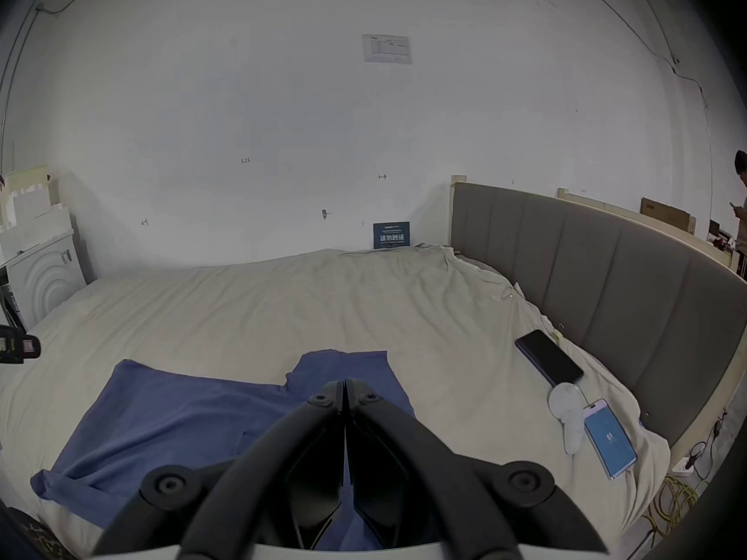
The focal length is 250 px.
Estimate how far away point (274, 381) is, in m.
0.426
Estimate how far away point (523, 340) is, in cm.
44.5
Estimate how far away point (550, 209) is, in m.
0.467
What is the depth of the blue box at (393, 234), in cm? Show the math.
Actual span ≈ 17.7 cm
Edges: (373, 236), (409, 234)
Span in the image = sqrt((409 - 373)^2 + (236 - 234)^2) = 36 px
Distance = focal length * actual span / span in the image = 250 * 17.7 / 36 = 122.9 cm
